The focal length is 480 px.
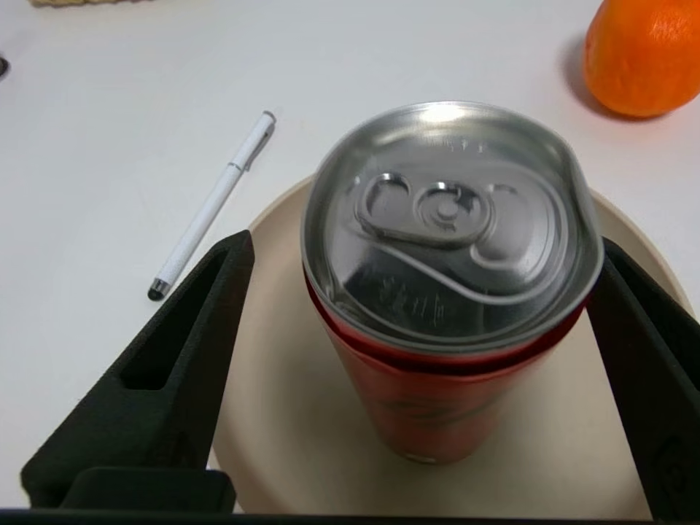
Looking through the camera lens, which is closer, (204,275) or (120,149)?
(204,275)

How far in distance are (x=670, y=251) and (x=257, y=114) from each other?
0.901 ft

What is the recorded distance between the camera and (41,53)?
390 mm

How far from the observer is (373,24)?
15.11 inches

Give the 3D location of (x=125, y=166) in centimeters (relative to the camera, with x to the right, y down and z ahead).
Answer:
(-14.8, -6.3, 32.0)

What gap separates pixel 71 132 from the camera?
34.1 centimetres

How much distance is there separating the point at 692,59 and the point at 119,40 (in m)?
0.41

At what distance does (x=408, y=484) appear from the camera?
204 mm

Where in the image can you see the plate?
(278, 409)

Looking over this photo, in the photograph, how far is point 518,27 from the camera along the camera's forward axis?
369 millimetres

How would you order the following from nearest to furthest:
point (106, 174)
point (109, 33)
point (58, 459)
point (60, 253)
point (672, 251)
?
point (58, 459)
point (672, 251)
point (60, 253)
point (106, 174)
point (109, 33)

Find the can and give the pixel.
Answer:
[439,378]

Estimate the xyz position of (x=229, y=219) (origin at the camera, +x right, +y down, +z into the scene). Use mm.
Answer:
(-73, -26, 291)

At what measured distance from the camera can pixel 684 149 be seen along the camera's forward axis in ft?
0.96

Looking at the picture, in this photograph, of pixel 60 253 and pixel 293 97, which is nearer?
pixel 60 253

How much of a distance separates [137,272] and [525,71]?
296mm

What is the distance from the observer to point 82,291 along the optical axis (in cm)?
27.3

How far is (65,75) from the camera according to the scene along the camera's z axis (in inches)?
14.72

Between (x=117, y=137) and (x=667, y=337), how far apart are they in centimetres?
34.6
